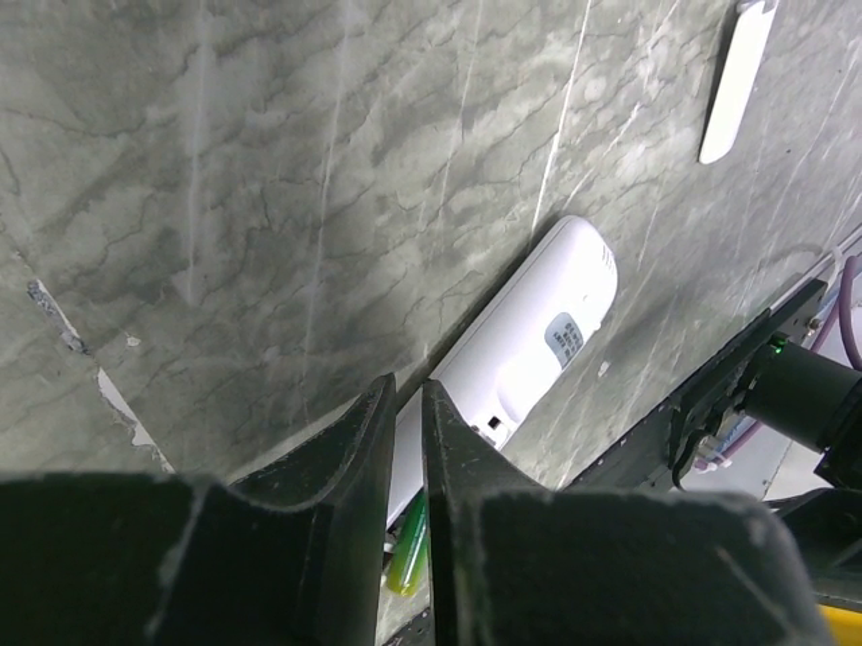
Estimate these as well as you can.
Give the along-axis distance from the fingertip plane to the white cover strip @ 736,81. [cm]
12.0
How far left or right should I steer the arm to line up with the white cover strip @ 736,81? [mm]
right: 122
